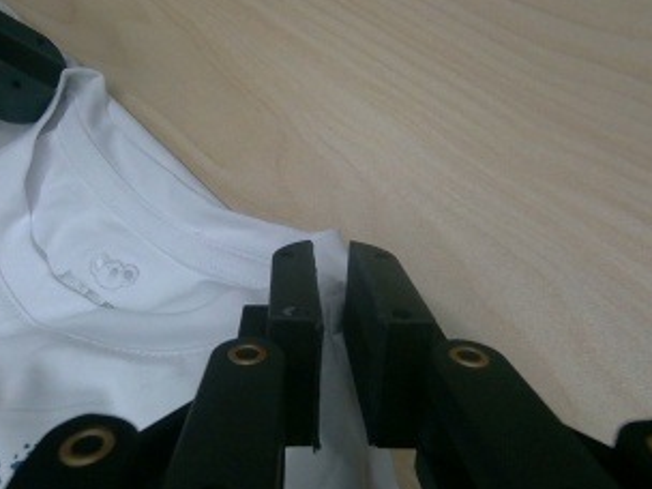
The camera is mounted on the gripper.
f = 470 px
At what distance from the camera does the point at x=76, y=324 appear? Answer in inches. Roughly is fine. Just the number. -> 5
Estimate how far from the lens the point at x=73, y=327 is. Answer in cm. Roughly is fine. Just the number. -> 13
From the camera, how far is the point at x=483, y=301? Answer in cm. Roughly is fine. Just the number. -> 14
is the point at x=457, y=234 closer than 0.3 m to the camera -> Yes
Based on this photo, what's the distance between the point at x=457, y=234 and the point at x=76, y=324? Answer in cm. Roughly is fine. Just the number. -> 12
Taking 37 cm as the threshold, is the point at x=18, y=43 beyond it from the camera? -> No
